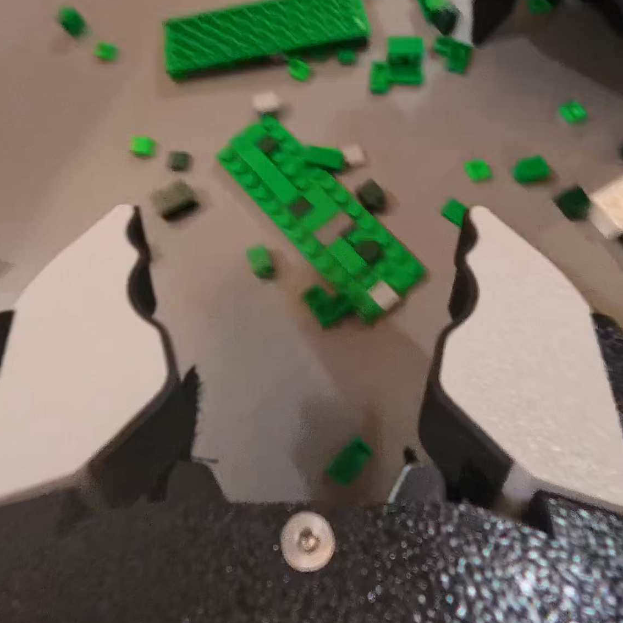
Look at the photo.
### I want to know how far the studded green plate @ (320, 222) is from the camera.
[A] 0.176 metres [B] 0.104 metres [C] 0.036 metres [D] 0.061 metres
[A]

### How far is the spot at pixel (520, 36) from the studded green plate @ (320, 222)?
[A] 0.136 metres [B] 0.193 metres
[A]

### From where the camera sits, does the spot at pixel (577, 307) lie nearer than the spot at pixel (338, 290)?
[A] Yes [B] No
[A]

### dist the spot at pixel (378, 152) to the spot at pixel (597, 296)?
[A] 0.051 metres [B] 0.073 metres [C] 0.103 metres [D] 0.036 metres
[C]

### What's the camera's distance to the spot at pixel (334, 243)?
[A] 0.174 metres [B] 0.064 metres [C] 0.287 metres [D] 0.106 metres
[A]

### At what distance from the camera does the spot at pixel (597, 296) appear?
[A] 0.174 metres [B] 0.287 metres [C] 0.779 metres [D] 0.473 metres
[A]

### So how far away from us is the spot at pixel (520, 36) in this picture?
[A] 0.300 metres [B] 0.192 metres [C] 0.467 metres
[B]

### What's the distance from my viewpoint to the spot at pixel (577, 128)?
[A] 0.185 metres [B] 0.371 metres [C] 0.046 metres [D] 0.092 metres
[A]

